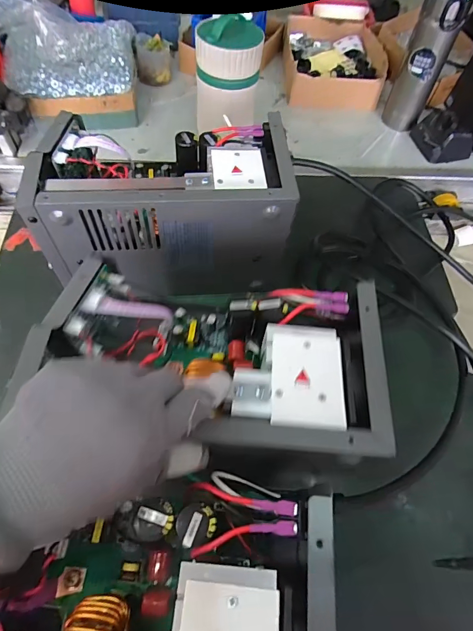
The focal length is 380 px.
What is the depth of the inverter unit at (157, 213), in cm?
43.5
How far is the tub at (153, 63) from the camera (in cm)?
69.1
